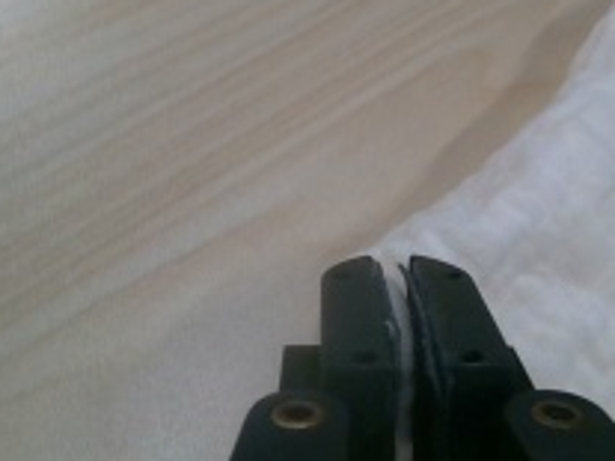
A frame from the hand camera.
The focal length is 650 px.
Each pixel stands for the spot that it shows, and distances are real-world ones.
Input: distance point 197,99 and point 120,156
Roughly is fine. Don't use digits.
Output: two centimetres
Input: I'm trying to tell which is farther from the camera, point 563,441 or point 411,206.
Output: point 411,206
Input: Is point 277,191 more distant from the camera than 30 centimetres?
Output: no
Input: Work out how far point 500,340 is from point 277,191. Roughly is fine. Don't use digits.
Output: seven centimetres
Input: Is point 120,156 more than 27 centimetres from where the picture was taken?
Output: no
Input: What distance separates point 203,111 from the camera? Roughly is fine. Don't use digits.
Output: fourteen centimetres
